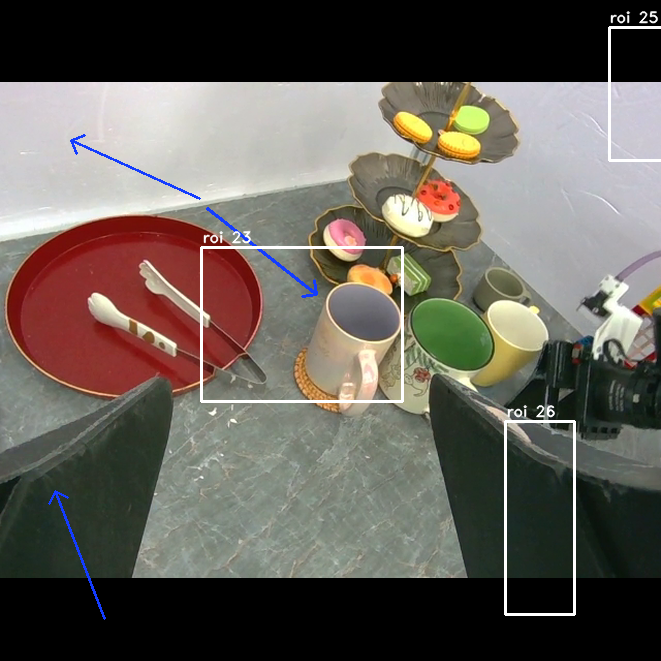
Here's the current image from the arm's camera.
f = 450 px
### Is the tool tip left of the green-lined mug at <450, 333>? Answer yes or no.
yes

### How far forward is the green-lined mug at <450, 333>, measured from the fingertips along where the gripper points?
9.7 inches

